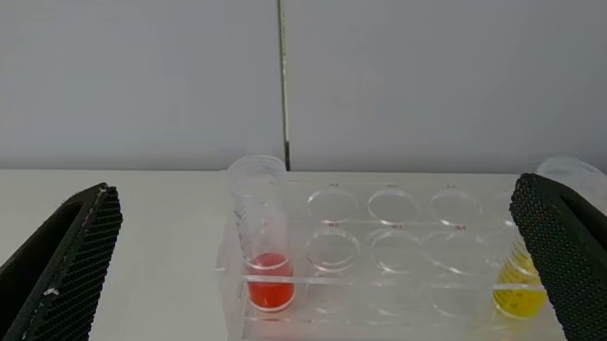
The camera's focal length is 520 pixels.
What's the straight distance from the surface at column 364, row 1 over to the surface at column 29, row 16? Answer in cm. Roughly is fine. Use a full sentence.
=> The surface at column 364, row 1 and the surface at column 29, row 16 sit about 24 cm from each other.
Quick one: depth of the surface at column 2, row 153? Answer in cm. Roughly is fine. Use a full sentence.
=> The surface at column 2, row 153 is at a depth of 46 cm.
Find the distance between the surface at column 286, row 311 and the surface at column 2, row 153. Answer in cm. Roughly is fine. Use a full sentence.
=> A straight line from the surface at column 286, row 311 to the surface at column 2, row 153 would be 32 cm long.
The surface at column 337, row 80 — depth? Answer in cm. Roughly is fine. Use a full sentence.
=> The camera sees the surface at column 337, row 80 at a depth of 41 cm.
